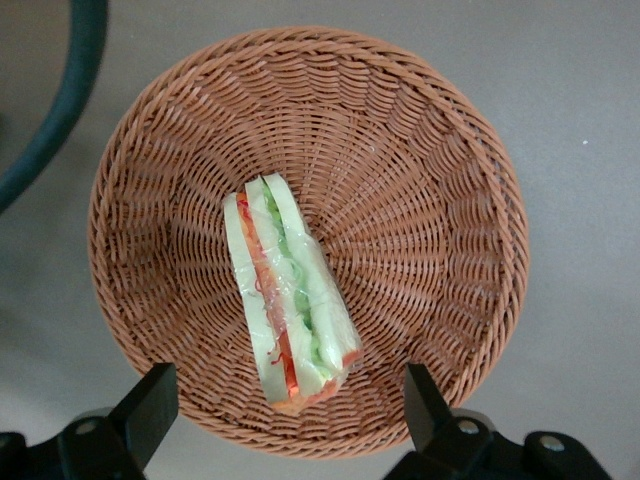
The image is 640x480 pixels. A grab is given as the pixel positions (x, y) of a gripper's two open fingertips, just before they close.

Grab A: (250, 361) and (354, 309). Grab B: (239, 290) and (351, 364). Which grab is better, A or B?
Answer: A

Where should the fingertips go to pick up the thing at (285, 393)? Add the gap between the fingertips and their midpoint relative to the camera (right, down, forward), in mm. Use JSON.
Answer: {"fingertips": [[243, 357], [352, 294]], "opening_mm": 74, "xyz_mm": [-15, 45, 213]}

